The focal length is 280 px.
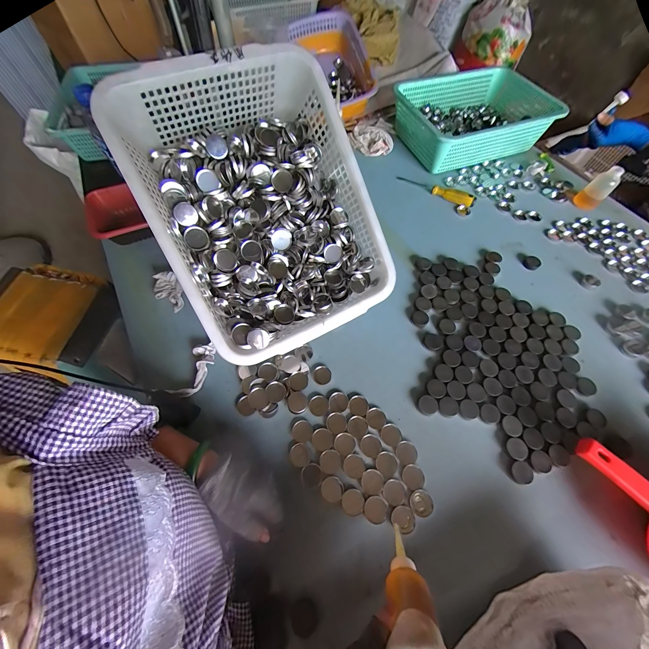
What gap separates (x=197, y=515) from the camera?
27.8cm

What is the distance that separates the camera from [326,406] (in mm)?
479

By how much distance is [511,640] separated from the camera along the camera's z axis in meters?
0.352

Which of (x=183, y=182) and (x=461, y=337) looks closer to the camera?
(x=183, y=182)

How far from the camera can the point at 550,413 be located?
474 mm

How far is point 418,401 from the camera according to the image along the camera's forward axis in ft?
1.595

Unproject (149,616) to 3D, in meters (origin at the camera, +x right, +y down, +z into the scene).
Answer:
(-0.125, 0.209, 0.199)

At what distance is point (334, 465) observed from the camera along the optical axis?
1.431 ft

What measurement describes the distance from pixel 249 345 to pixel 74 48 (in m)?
1.266

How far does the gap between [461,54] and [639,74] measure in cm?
86.0

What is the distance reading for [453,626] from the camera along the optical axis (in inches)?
13.91

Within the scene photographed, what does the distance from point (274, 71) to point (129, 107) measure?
0.225 meters

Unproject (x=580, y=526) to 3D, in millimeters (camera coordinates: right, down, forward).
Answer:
(380, 300, 413)

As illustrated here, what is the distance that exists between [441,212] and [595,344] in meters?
0.437

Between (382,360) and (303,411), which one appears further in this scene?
(382,360)

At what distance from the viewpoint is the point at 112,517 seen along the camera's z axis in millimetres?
207

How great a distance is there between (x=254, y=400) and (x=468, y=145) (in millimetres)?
801

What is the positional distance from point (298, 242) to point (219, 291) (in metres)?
0.163

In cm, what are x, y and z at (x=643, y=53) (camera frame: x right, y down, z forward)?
(148.1, -125.9, 129.1)

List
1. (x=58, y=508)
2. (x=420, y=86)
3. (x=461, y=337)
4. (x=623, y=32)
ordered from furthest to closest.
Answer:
(x=623, y=32)
(x=420, y=86)
(x=461, y=337)
(x=58, y=508)

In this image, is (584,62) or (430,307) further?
(584,62)

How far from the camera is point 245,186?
18.47 inches

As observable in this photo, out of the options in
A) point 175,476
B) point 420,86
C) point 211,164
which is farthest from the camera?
point 420,86
